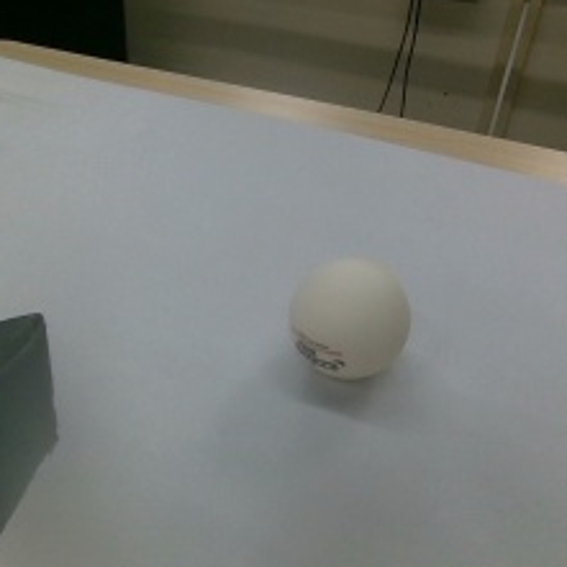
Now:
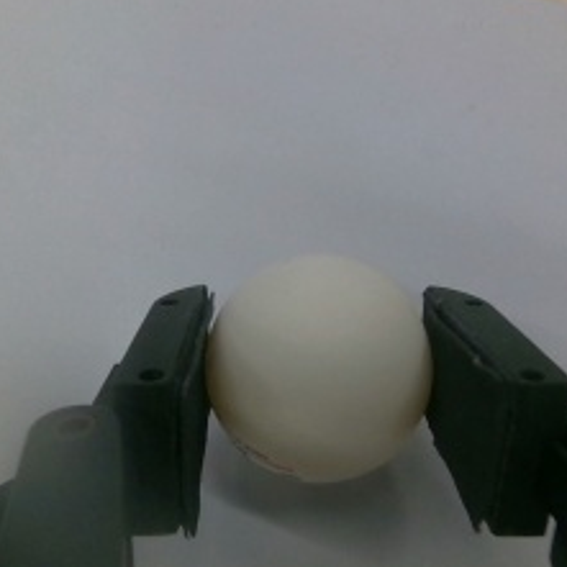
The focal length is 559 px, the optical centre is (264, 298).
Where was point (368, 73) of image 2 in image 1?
[364, 201]
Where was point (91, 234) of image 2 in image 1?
[199, 278]
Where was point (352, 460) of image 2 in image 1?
[370, 360]
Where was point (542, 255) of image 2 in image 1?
[476, 294]
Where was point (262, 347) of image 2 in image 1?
[322, 298]
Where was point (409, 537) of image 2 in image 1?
[404, 421]
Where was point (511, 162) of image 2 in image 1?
[456, 249]
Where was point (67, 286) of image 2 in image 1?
[188, 303]
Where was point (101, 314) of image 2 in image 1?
[210, 317]
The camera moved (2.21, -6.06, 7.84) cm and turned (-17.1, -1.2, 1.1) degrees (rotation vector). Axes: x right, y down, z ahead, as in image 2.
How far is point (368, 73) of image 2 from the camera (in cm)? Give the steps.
Same point in image 1: (364, 201)
Lens distortion: small
Corrected for the turn = (364, 201) rotated by (17.1, 1.2, -1.1) degrees = (384, 11)
Shift in y = 11 − 73 = -62 px
Pixels from centre = 11 − 298 = -287 px
Depth = (focal length × move down − pixels from centre × move ahead) / shift = (559 × (-6.06) − (-287) × 7.84) / (-62) = (-3387.54 − (-2250.08)) / (-62) = -1137.46 / (-62) = 18.3 cm
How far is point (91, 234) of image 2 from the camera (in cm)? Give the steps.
Same point in image 1: (199, 278)
Lens distortion: small
Corrected for the turn = (199, 278) rotated by (17.1, 1.2, -1.1) degrees = (205, 105)
Shift in y = 105 − 234 = -129 px
Pixels from centre = 105 − 298 = -193 px
Depth = (focal length × move down − pixels from centre × move ahead) / shift = (559 × (-6.06) − (-193) × 7.84) / (-129) = (-3387.54 − (-1513.12)) / (-129) = -1874.42 / (-129) = 14.5 cm
